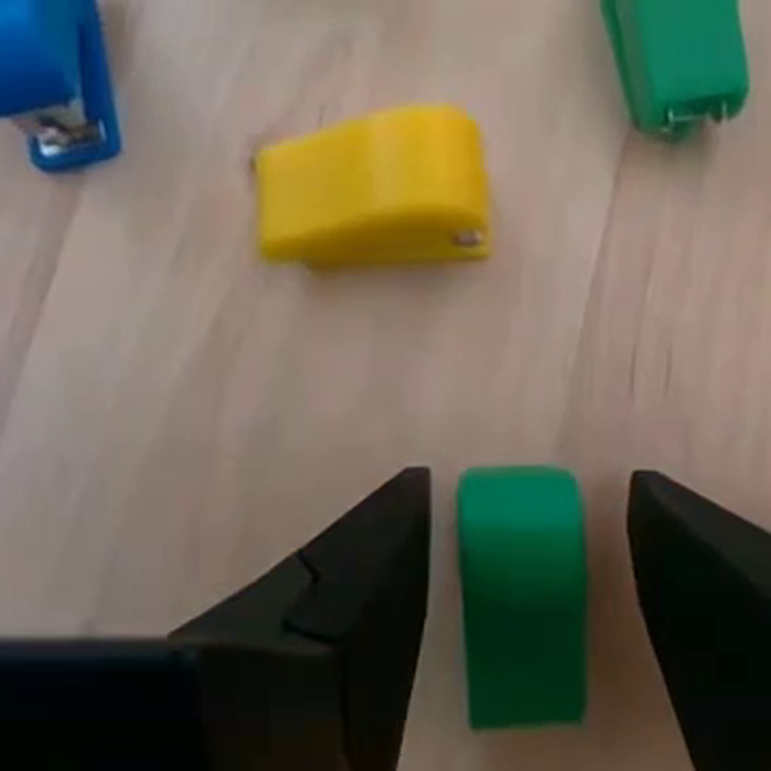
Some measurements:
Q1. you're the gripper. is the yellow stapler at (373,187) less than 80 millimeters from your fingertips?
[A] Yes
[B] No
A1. A

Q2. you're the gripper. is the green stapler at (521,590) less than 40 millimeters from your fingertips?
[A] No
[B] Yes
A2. B

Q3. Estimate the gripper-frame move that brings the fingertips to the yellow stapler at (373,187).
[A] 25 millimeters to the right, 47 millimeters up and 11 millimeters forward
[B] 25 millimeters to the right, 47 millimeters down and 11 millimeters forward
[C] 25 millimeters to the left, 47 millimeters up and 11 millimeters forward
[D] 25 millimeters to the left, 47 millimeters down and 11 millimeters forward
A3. C

